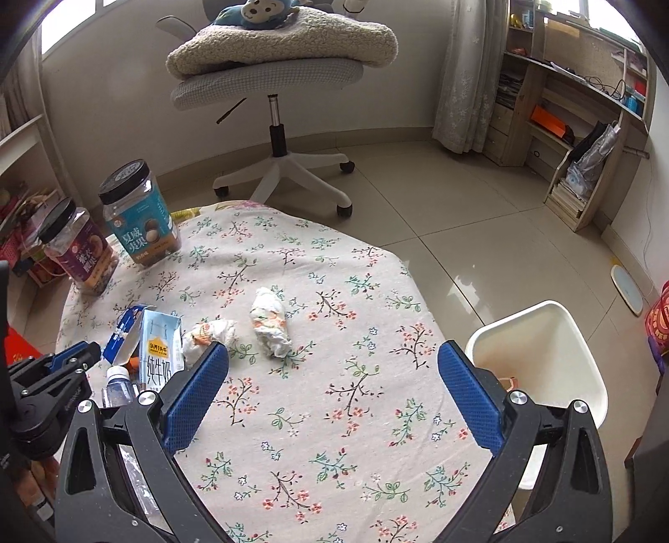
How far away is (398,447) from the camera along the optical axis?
200 mm

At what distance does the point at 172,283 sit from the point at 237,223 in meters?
0.152

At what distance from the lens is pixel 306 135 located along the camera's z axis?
1159 mm

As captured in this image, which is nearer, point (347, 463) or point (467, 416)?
point (467, 416)

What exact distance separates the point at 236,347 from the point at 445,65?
4.876 ft

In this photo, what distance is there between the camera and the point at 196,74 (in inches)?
16.22

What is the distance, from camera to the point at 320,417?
223 millimetres

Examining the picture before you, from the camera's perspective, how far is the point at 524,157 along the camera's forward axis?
46.95 inches

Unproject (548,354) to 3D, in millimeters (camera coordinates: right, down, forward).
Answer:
(363, 138, 308)

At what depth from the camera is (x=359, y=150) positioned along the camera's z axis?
47.44 inches

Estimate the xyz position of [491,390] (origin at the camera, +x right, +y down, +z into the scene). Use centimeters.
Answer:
(5.4, 4.0, 7.0)

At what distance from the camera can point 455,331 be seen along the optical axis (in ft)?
1.863

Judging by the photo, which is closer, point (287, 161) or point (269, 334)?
point (269, 334)

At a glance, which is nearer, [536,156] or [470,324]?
[470,324]

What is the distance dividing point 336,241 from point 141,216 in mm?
318

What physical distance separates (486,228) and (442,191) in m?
0.253

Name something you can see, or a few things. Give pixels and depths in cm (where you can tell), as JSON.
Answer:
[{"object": "white trash bin", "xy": [544, 364], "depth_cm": 31.7}, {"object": "bottle", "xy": [117, 386]}, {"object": "office chair", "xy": [284, 84], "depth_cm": 45.0}]

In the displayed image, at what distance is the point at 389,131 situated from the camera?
1.251 meters
